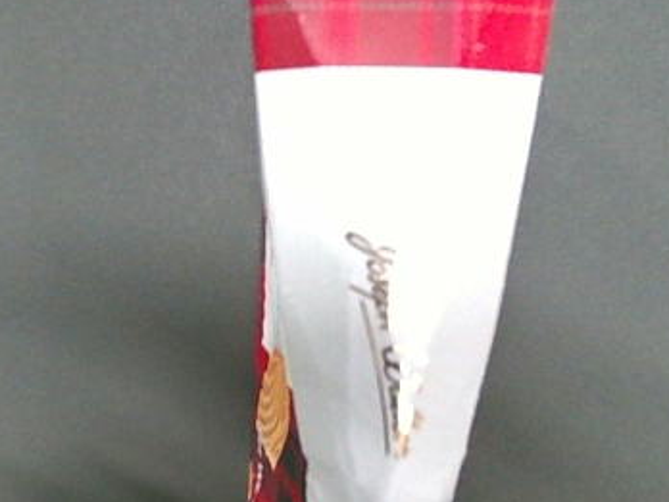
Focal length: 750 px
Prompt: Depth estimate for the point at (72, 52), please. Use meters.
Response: approximately 0.200 meters

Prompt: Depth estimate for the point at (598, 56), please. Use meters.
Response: approximately 0.202 meters

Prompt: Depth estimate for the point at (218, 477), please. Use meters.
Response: approximately 0.226 meters

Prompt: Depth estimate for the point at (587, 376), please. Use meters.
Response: approximately 0.220 meters

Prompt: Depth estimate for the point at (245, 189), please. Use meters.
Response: approximately 0.208 meters

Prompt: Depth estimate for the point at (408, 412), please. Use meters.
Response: approximately 0.104 meters

